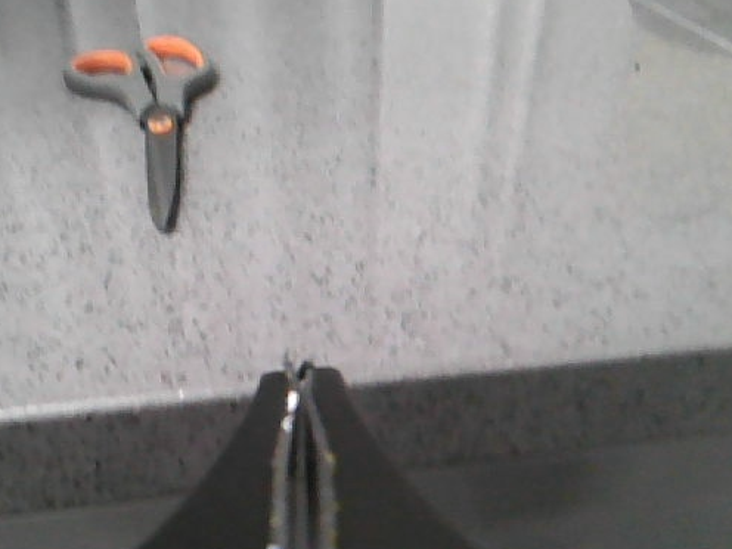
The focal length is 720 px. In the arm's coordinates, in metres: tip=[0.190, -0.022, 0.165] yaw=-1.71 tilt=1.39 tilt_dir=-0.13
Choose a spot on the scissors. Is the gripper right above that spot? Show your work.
Scissors: pixel (152, 108)
Spot straight below the gripper: below the image
Error right in the image ≈ -0.073 m
Error up in the image ≈ 0.252 m
Image right, in the arm's axes = (cos(yaw), sin(yaw)) = (cos(-1.71), sin(-1.71)) = (-0.139, -0.990)
Image up, in the arm's axes = (-sin(yaw), cos(yaw)) = (0.990, -0.139)
Move = error right · image right + error up · image up = -0.073 · (-0.139, -0.990) + 0.252 · (0.990, -0.139) = (0.260, 0.037) m
Target = tip + move = (0.190, -0.022) + (0.260, 0.037) = (0.450, 0.015) m
Length of the move = √(0.260² + 0.037²) = 0.263 m
Lined up (within 0.02 m)? 0.263 ≥ 0.02, so no
